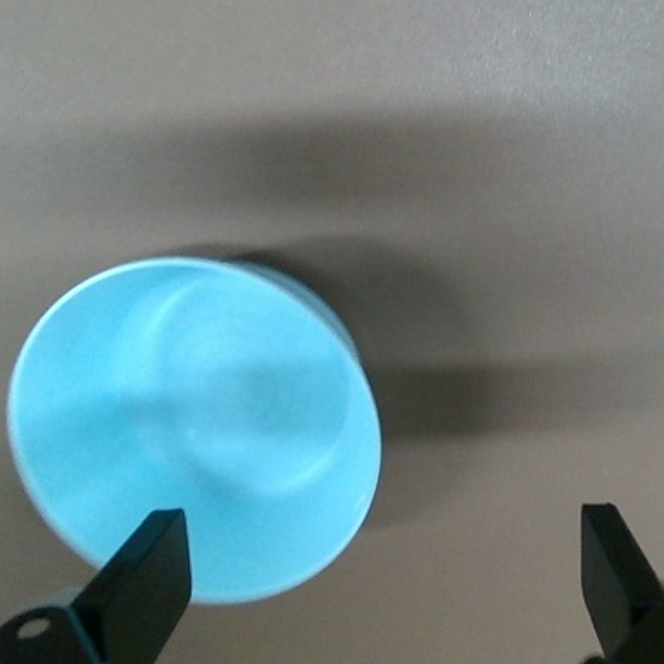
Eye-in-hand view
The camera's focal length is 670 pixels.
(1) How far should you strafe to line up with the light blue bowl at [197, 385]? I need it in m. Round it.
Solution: Left 0.08 m
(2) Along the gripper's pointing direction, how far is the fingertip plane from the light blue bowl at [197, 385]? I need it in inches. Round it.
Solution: 4 in
